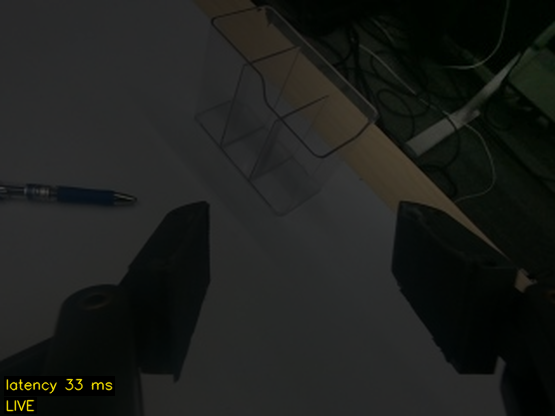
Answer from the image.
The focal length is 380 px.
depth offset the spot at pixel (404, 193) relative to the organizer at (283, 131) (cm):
14
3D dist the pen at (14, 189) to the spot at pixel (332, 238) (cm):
24
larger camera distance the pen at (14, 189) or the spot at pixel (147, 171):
spot at pixel (147, 171)
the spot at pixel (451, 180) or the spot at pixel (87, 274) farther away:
spot at pixel (451, 180)
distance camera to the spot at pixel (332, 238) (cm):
33
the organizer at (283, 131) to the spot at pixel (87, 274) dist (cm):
17
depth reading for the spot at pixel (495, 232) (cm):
134
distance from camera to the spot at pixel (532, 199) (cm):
149
